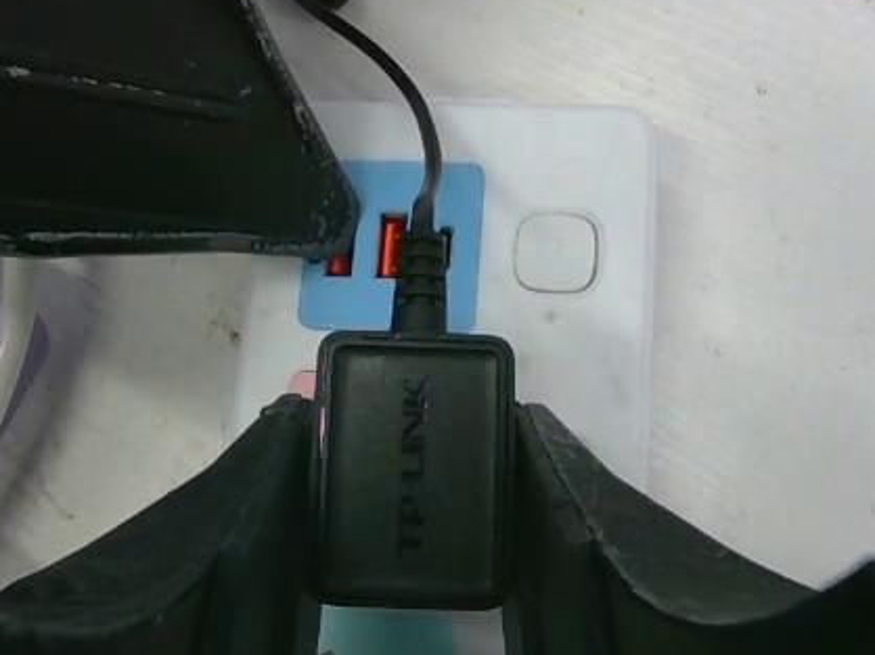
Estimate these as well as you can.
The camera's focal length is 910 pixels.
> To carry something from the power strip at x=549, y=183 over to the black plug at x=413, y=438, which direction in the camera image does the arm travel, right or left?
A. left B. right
A
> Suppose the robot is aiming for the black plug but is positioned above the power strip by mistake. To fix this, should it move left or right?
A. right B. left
B
